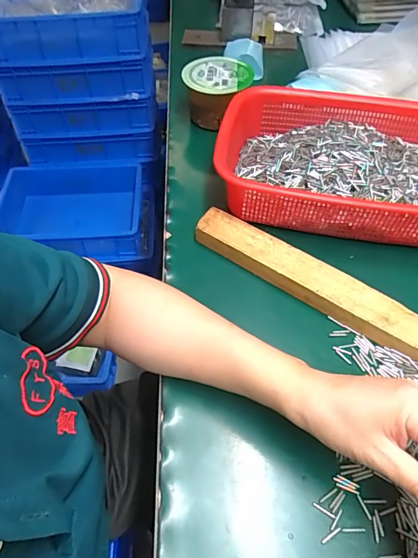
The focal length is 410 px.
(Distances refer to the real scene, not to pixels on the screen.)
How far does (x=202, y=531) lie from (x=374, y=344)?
0.739 feet

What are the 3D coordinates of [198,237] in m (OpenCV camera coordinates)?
(-0.013, -0.047, 0.467)

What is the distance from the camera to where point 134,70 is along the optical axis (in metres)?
1.044

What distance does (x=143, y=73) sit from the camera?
105.6cm

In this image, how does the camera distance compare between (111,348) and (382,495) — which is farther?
(111,348)

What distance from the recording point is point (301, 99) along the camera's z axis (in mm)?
550

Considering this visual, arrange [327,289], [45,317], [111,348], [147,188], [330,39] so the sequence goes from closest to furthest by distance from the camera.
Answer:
1. [45,317]
2. [111,348]
3. [327,289]
4. [330,39]
5. [147,188]

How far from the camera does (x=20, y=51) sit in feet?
3.225

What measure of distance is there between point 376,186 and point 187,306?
0.265 meters

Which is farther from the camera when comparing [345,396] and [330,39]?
[330,39]

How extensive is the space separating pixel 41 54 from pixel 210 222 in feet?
2.720

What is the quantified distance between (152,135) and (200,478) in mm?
1076

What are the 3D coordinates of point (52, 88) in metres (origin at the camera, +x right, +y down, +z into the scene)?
(-0.411, -0.501, 1.062)

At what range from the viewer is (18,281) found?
28.3cm

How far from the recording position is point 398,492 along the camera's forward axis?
0.322 metres

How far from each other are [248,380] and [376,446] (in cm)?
9.5

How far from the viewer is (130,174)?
4.186ft

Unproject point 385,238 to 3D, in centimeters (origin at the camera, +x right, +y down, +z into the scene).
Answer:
(19.8, -4.5, 47.2)

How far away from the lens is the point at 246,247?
44.2cm

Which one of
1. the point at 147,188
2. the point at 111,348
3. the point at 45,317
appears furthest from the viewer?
the point at 147,188

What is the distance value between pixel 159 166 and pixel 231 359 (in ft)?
3.510

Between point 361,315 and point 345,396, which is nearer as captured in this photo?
point 345,396

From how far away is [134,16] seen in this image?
3.112 ft
